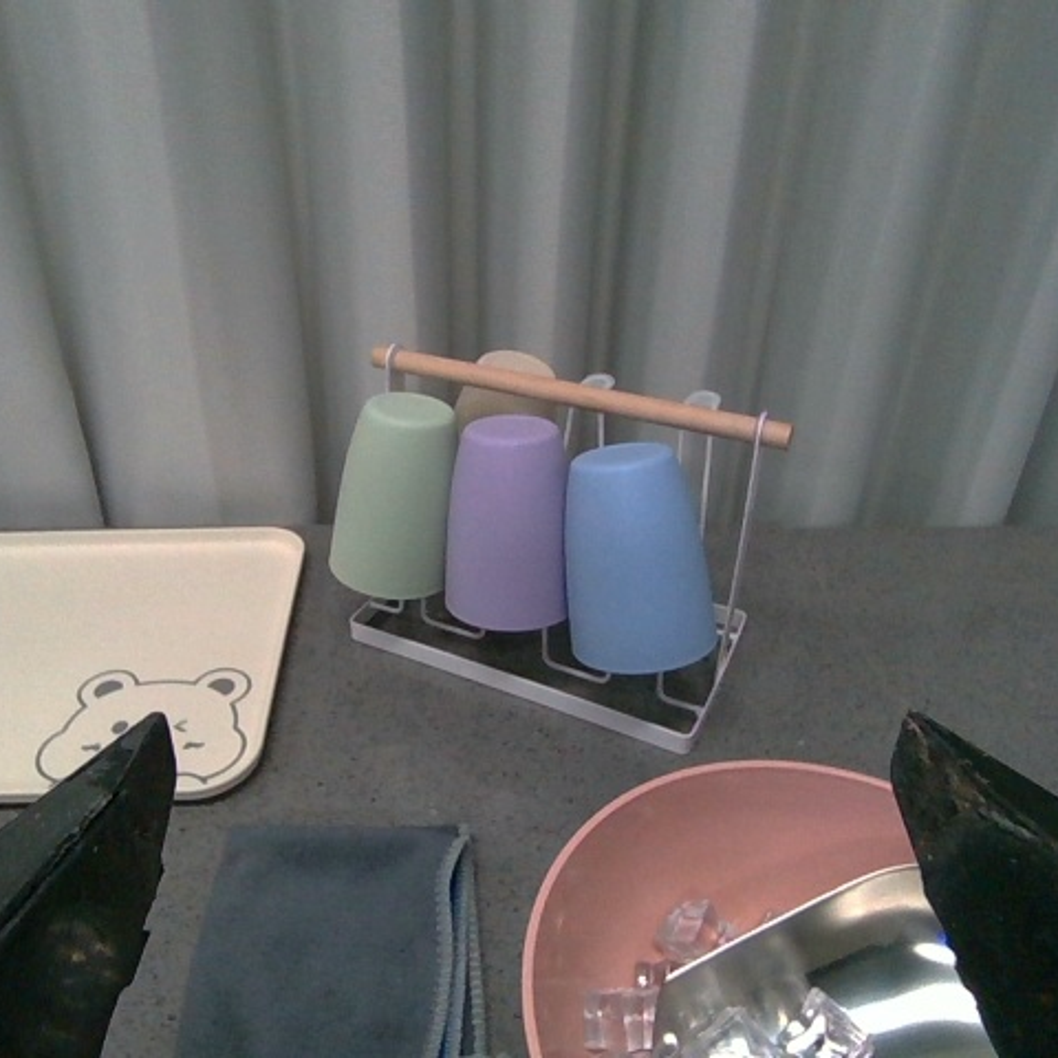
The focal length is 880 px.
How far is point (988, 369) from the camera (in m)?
0.656
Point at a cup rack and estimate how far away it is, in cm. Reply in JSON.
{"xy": [660, 710], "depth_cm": 50.3}
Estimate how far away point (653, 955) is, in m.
0.339
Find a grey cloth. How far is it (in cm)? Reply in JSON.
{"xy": [338, 946], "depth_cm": 37.6}
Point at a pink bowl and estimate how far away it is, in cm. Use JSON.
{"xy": [754, 836], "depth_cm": 34.7}
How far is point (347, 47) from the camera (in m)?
0.550
